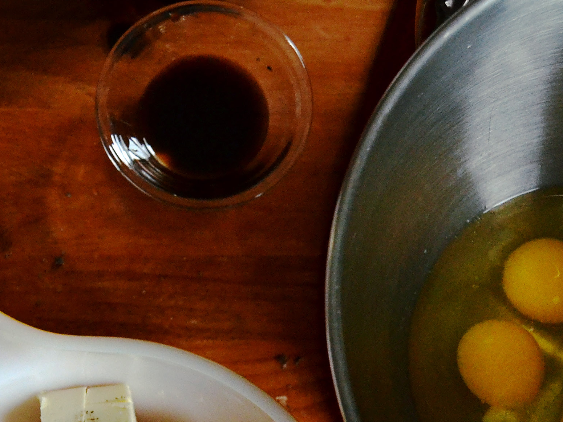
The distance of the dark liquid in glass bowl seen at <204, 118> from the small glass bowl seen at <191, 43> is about 3.0 cm.
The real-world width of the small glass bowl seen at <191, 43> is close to 8.6 cm.
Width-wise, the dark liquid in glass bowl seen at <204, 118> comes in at 5.2 cm.
